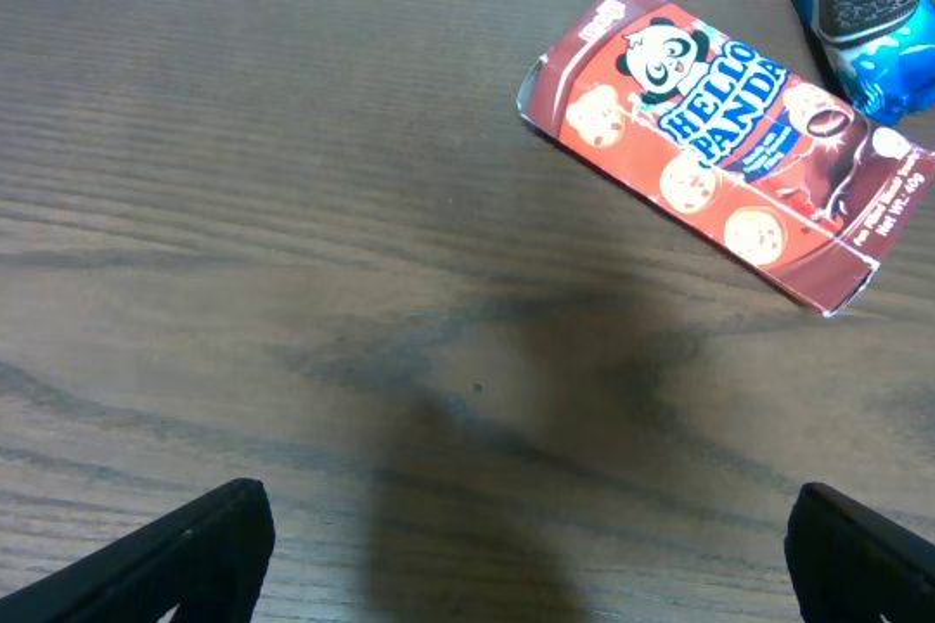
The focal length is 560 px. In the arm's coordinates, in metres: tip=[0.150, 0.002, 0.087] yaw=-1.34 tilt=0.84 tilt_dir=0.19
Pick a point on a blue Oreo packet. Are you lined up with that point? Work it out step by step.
Blue Oreo packet: at (904, 61)
Going straight down, the gripper lands at: (510, 526)
Error right in the picture ~ 0.155 m
Error up in the picture ~ 0.173 m
Picture right, in the arm's axes = (cos(yaw), sin(yaw)) = (cos(-1.34), sin(-1.34)) = (0.229, -0.973)
Picture up, in the arm's axes = (-sin(yaw), cos(yaw)) = (0.973, 0.229)
Move = error right * picture right + error up * picture up = 0.155 * (0.229, -0.973) + 0.173 * (0.973, 0.229) = (0.204, -0.111) m
Target = tip + move = (0.150, 0.002) + (0.204, -0.111) = (0.354, -0.109) m
Length of the move = sqrt(0.204**2 + (-0.111)**2) = 0.232 m
Lined up (within 0.02 m)? 0.232 >= 0.02, so no
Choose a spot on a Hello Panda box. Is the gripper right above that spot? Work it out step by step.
Hello Panda box: at (754, 156)
Going straight down, the gripper lands at: (510, 526)
Error right in the picture ~ 0.083 m
Error up in the picture ~ 0.121 m
Picture right, in the arm's axes = (cos(yaw), sin(yaw)) = (cos(-1.34), sin(-1.34)) = (0.229, -0.973)
Picture up, in the arm's axes = (-sin(yaw), cos(yaw)) = (0.973, 0.229)
Move = error right * picture right + error up * picture up = 0.083 * (0.229, -0.973) + 0.121 * (0.973, 0.229) = (0.137, -0.053) m
Target = tip + move = (0.150, 0.002) + (0.137, -0.053) = (0.287, -0.051) m
Length of the move = sqrt(0.137**2 + (-0.053)**2) = 0.147 m
Lined up (within 0.02 m)? 0.147 >= 0.02, so no
